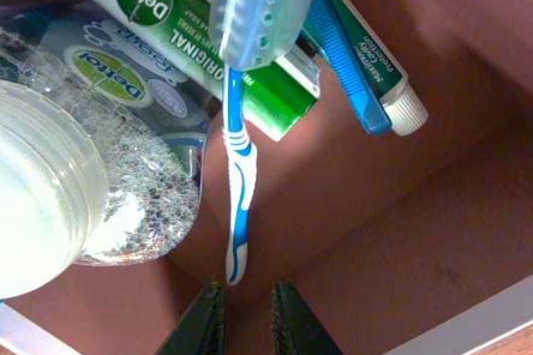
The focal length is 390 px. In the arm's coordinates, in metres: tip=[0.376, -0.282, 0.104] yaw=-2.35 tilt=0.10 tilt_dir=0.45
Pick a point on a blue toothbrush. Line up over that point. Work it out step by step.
Blue toothbrush: at (241, 176)
Spot straight below the gripper: (271, 142)
Error right in the picture ≈ -0.009 m
Error up in the picture ≈ 0.004 m
Picture right, in the arm's axes = (cos(yaw), sin(yaw)) = (cos(-2.35), sin(-2.35)) = (-0.703, -0.711)
Picture up, in the arm's axes = (-sin(yaw), cos(yaw)) = (0.711, -0.703)
Move = error right × picture right + error up × picture up = -0.009 × (-0.703, -0.711) + 0.004 × (0.711, -0.703) = (0.009, 0.004) m
New position = tip + move = (0.376, -0.282) + (0.009, 0.004) = (0.385, -0.278) m
Length of the move = √(0.009² + 0.004²) = 0.010 m
Lined up before moving (within 0.02 m)? 0.010 < 0.02, so yes
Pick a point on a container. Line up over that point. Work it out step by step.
Container: at (431, 176)
Spot straight below the gripper: (271, 142)
Error right in the picture ≈ 0.081 m
Error up in the picture ≈ -0.015 m
Picture right, in the arm's axes = (cos(yaw), sin(yaw)) = (cos(-2.35), sin(-2.35)) = (-0.703, -0.711)
Picture up, in the arm's axes = (-sin(yaw), cos(yaw)) = (0.711, -0.703)
Move = error right × picture right + error up × picture up = 0.081 × (-0.703, -0.711) + (-0.015) × (0.711, -0.703) = (-0.068, -0.047) m
New position = tip + move = (0.376, -0.282) + (-0.068, -0.047) = (0.308, -0.329) m
Length of the move = √((-0.068)² + (-0.047)²) = 0.083 m
Lined up before moving (within 0.02 m)? 0.083 ≥ 0.02, so no
